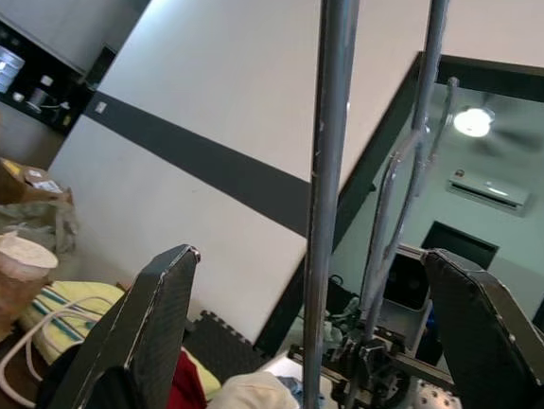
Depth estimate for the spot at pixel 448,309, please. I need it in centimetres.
I'd estimate 9.3 cm.
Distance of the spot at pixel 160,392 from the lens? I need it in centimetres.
7.9 cm or so.
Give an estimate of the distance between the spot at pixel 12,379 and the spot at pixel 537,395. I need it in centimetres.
My estimate is 66.8 cm.
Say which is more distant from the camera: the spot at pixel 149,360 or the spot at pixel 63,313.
The spot at pixel 63,313 is deeper.
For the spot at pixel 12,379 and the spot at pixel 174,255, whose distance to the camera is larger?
The spot at pixel 12,379 is further.
